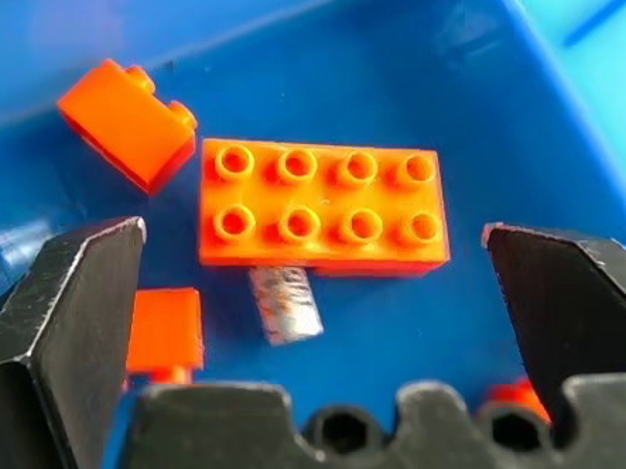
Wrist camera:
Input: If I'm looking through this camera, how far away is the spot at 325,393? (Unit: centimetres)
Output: The depth is 15 centimetres.
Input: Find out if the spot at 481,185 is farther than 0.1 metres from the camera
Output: yes
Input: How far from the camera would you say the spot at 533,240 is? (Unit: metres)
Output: Approximately 0.09 metres.
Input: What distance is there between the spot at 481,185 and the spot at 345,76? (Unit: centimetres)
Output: Roughly 5 centimetres.
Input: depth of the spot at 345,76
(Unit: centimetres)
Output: It's about 17 centimetres away.
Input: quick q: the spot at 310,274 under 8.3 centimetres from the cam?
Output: no
